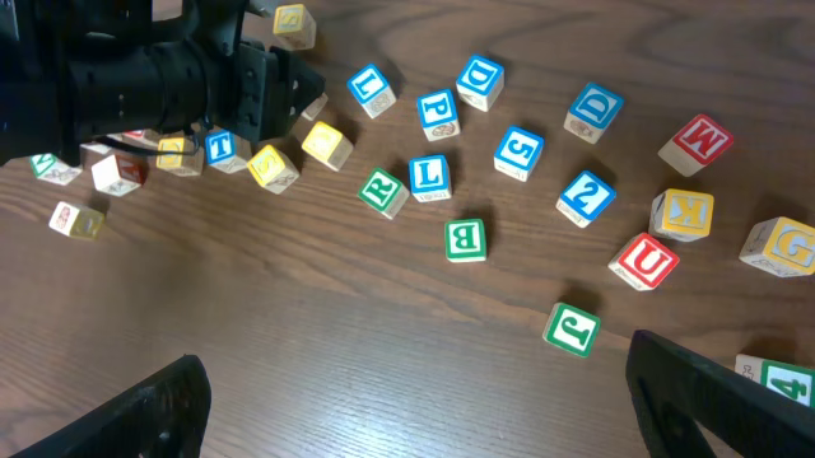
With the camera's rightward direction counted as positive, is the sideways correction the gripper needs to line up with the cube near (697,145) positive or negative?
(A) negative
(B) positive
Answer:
B
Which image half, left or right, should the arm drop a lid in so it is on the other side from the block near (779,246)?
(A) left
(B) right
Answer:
A
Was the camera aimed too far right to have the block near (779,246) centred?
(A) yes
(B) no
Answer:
B
